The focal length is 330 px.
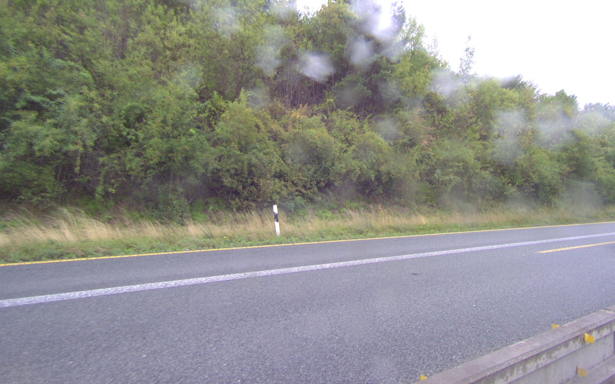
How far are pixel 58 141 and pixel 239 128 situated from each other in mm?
5411

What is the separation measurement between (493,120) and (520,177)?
8817 millimetres

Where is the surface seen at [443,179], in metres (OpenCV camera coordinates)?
(8.13, -0.72, 19.88)

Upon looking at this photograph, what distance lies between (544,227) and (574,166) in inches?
703

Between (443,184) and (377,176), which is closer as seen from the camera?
(377,176)

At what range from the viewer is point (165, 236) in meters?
8.57

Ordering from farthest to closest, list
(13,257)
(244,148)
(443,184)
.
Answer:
(443,184) > (244,148) > (13,257)

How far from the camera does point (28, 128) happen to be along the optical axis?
29.6ft

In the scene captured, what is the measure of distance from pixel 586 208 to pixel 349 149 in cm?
2084

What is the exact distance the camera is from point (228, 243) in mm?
8737

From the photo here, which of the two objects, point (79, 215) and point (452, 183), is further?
point (452, 183)

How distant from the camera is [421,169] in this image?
18605mm

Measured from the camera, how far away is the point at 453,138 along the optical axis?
22.2 meters

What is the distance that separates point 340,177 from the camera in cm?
1661

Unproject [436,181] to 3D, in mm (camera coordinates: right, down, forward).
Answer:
(7647, -595, 19668)

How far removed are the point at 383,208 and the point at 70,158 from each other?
40.9 feet

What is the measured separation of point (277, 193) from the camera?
13253 millimetres

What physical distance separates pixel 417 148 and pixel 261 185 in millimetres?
11189

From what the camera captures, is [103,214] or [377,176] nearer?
[103,214]

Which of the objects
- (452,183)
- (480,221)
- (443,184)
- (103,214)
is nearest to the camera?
(103,214)

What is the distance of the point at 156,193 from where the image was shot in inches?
437

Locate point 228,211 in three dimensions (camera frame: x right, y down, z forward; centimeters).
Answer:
(-287, 70, 1210)

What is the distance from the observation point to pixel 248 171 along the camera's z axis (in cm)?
1270
